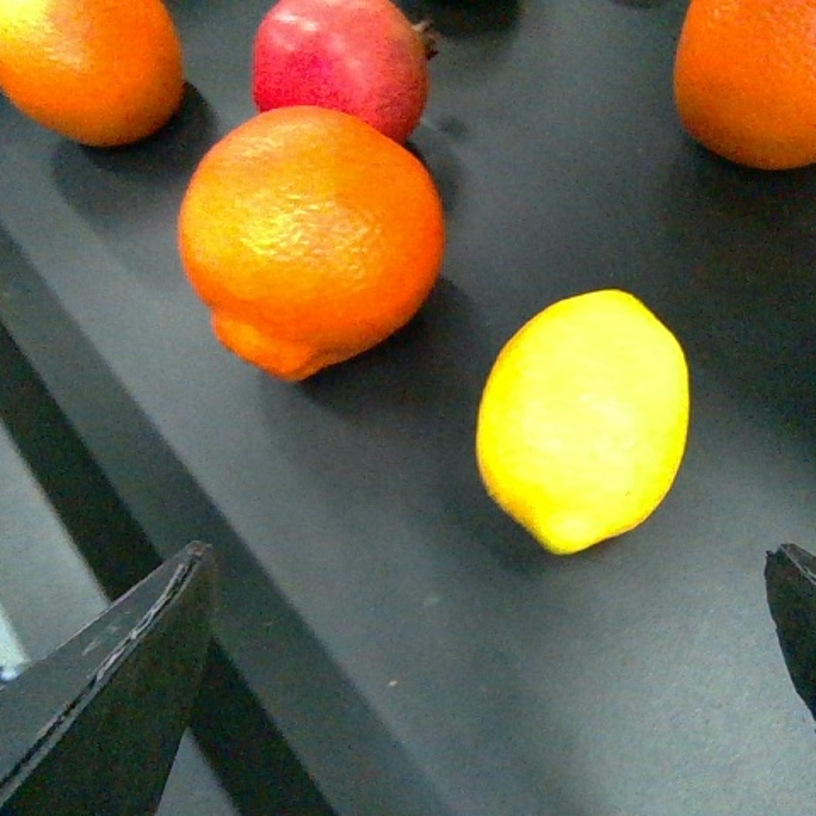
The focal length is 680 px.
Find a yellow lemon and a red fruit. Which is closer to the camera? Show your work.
Yellow lemon: at (585, 424), depth ~ 19.3 cm
Red fruit: at (340, 60), depth ~ 28.8 cm
Depths: 19.3 < 28.8
Closer: yellow lemon
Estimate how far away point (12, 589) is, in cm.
18.2
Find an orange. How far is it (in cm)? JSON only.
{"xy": [313, 238], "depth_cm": 21.6}
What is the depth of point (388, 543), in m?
0.24
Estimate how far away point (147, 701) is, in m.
0.08
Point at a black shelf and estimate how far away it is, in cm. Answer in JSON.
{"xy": [396, 682], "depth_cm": 22.3}
